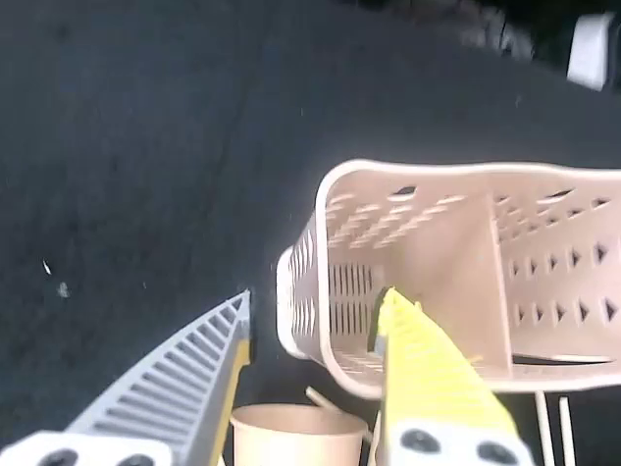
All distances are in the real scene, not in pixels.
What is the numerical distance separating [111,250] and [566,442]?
0.328 m

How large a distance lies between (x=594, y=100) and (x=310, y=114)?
0.765 ft

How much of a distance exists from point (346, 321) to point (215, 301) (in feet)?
0.283

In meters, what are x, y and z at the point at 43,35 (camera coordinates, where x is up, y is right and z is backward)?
(0.143, -0.194, -0.318)

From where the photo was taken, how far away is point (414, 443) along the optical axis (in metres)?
0.078

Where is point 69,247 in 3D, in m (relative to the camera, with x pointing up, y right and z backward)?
(-0.010, -0.156, -0.287)

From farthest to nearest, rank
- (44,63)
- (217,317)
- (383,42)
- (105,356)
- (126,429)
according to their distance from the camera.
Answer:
(383,42) → (44,63) → (105,356) → (217,317) → (126,429)

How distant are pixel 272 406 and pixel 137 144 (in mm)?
195

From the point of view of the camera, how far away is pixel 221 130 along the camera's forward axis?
31.7 centimetres

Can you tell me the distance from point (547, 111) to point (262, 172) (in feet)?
0.761

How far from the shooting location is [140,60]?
322 mm

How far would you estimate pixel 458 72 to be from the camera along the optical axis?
0.355 meters

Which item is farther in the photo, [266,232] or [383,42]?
[383,42]

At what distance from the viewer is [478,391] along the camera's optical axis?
0.093 metres

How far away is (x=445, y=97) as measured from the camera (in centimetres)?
34.8

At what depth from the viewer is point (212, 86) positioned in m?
0.324

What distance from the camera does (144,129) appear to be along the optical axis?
12.23 inches

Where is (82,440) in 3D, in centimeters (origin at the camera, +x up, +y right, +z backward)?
(-3.3, -3.6, -7.1)

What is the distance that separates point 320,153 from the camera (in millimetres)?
324

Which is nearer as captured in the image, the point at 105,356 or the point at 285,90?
the point at 105,356

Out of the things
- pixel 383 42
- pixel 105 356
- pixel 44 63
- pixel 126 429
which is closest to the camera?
pixel 126 429

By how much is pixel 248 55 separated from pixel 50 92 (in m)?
0.143
